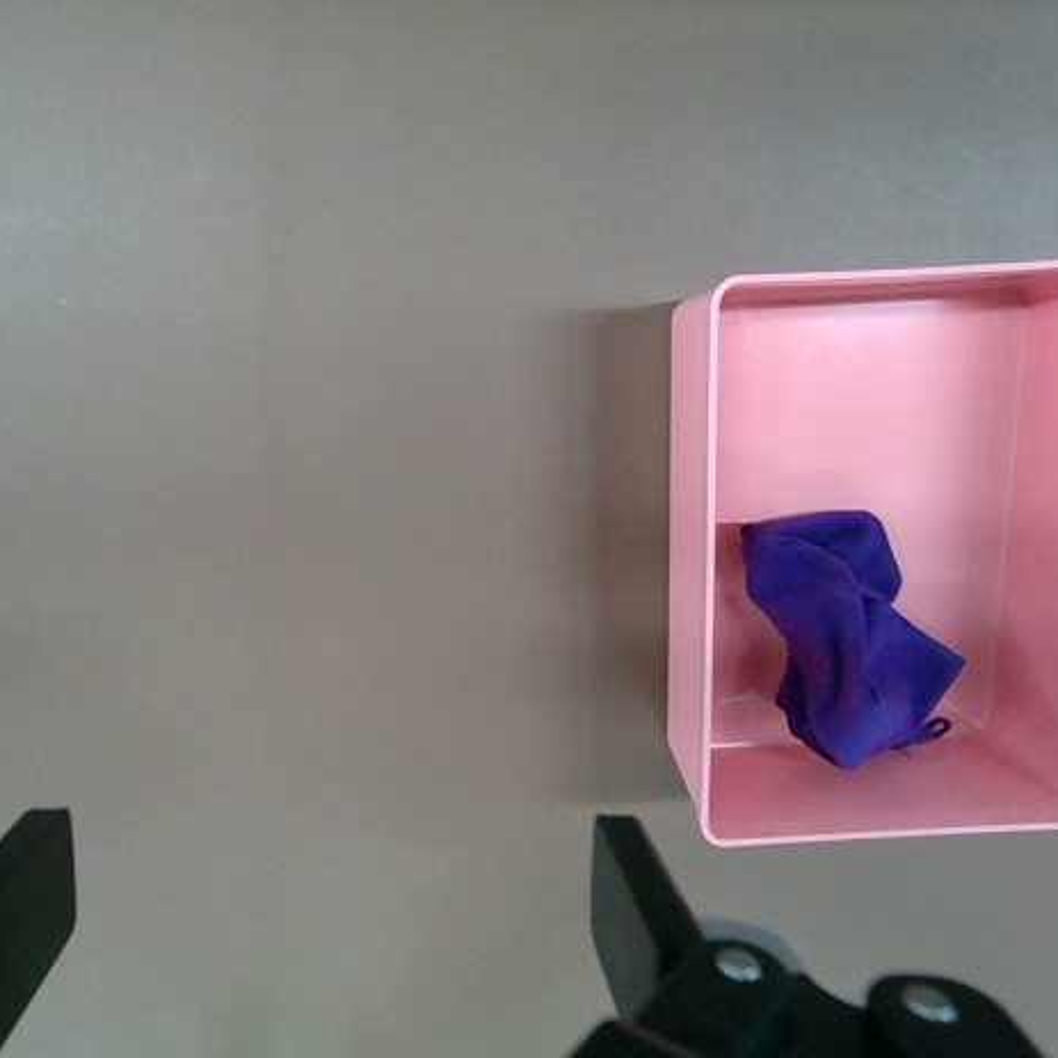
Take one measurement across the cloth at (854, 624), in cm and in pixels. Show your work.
Physical span ≈ 14.9 cm
Edge pixels: (824, 513), (889, 751)
Span in pixels = √((889 - 824)² + (751 - 513)²) = 247 px
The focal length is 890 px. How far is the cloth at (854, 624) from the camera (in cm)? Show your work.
Depth = focal length · physical span / span in pixels = 890 · 14.9 / 247 = 53.7 cm
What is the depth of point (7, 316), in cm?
54.5
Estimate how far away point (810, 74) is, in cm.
51.7
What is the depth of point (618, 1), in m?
0.509
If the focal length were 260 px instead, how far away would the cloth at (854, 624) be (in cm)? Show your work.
Depth = focal length · physical span / span in pixels = 260 · 14.9 / 247 = 15.7 cm
